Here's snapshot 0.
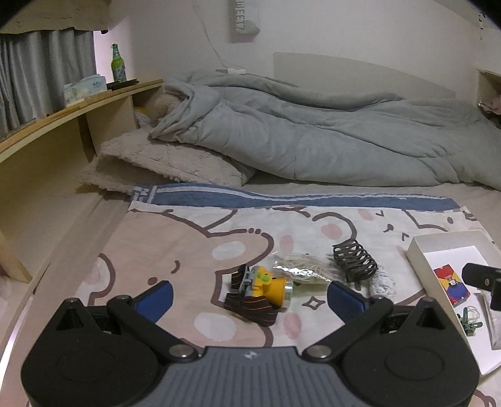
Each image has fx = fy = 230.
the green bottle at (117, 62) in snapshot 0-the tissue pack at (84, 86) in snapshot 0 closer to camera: the tissue pack
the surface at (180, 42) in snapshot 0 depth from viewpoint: 33.0 inches
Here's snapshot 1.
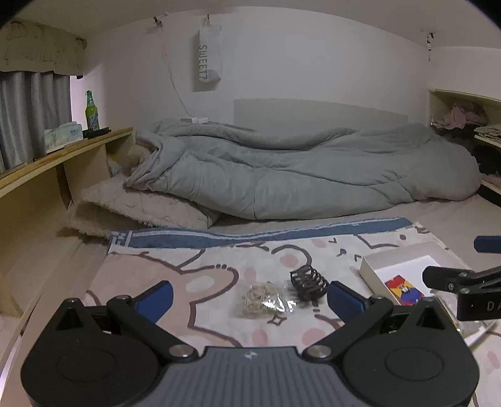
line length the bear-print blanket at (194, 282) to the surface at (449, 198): 47.1 inches
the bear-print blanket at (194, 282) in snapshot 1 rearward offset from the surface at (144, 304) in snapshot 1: 16.2 inches
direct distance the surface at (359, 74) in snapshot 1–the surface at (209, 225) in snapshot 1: 48.5 inches
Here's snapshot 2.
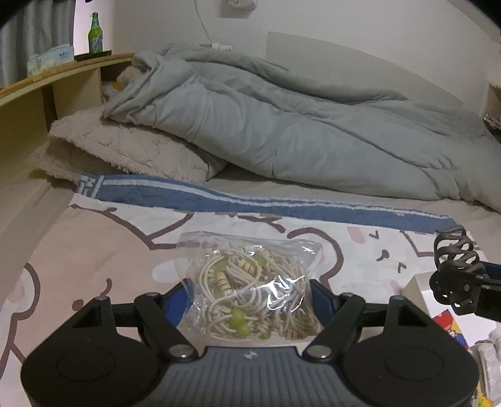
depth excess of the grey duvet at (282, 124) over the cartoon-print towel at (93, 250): 8.3 inches
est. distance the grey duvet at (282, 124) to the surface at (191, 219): 12.9 inches
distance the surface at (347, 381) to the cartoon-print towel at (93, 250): 15.6 inches
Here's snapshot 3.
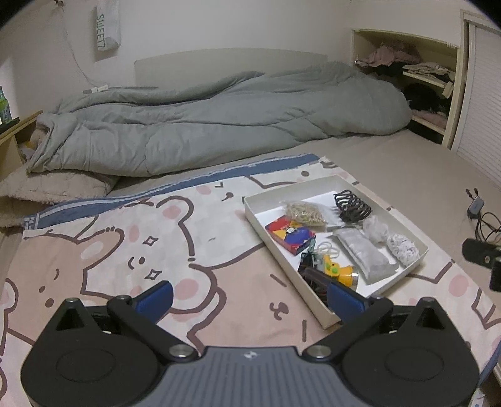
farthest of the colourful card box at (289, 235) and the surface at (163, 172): the surface at (163, 172)
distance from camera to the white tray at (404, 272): 13.7 inches
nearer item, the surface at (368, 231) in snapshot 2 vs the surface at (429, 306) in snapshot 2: the surface at (429, 306) in snapshot 2
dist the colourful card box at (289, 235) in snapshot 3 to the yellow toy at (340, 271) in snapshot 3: 5.4 inches
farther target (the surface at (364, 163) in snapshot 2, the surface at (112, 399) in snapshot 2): the surface at (364, 163) in snapshot 2
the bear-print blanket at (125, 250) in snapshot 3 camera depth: 17.9 inches
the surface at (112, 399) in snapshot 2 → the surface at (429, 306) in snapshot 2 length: 17.3 inches
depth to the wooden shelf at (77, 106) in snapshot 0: 17.5 inches
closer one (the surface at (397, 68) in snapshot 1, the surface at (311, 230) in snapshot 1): the surface at (311, 230) in snapshot 1
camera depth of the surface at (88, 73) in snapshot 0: 28.8 inches
